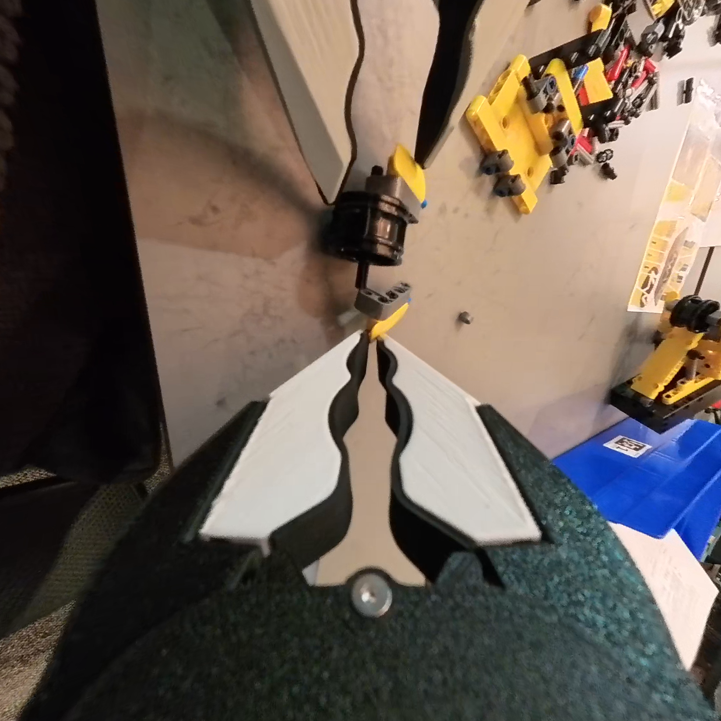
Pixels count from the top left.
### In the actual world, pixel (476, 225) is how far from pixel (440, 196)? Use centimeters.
3.2 cm

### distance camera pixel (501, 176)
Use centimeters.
19.2 cm

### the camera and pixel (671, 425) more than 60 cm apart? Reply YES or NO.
NO

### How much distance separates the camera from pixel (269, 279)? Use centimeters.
14.4 cm

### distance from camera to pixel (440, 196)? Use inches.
7.0 in

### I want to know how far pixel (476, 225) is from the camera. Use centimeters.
19.6 cm

